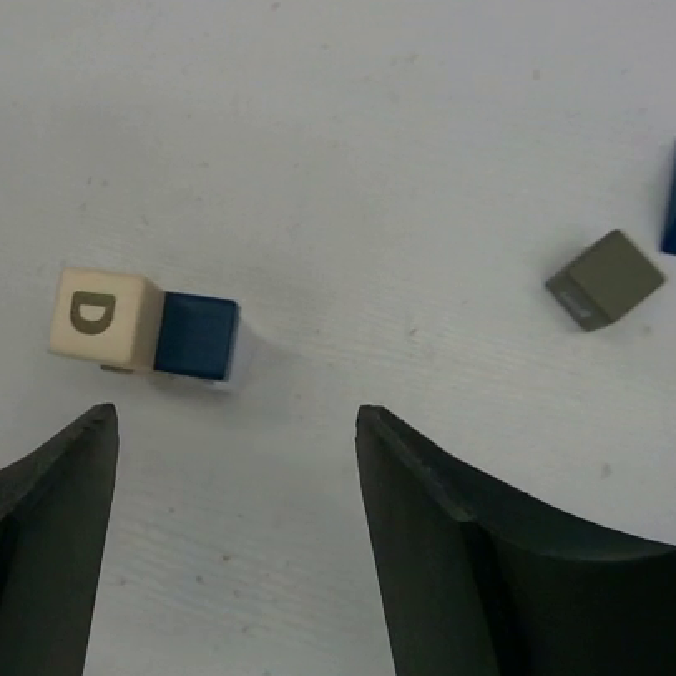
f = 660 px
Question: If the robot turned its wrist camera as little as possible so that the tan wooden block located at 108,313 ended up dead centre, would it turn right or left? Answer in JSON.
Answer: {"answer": "left"}

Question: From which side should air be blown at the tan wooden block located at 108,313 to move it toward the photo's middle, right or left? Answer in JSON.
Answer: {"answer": "left"}

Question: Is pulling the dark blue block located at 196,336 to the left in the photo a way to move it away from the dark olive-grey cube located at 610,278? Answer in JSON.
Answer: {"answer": "yes"}

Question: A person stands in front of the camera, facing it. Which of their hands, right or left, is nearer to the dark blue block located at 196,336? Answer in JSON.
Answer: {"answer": "right"}

